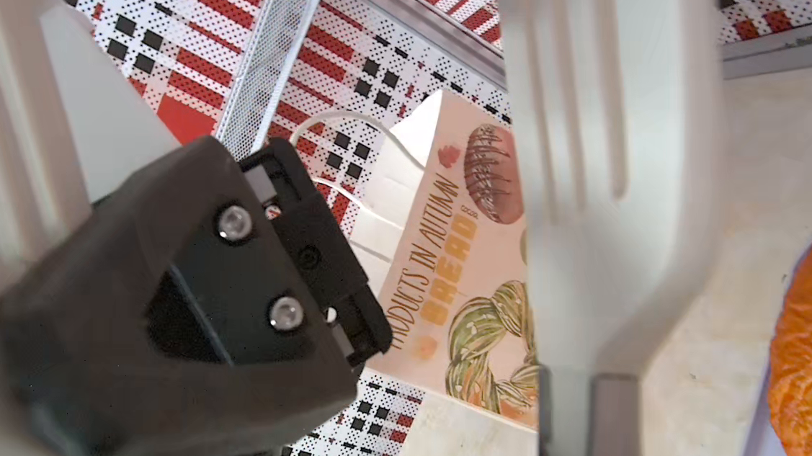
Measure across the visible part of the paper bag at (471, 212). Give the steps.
Actual span ≈ 20.6 cm
Endpoints: (452, 397), (483, 111)
Apparent span = √((483 − 452)² + (397 − 111)²) = 288 px
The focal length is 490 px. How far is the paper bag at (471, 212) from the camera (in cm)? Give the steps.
Depth = focal length × actual span / apparent span = 490 × 20.6 / 288 = 35.0 cm
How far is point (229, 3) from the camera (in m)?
0.660
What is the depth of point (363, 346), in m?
0.141
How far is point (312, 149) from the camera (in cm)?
72.9
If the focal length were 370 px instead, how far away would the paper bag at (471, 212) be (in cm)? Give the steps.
Depth = focal length × actual span / apparent span = 370 × 20.6 / 288 = 26.5 cm
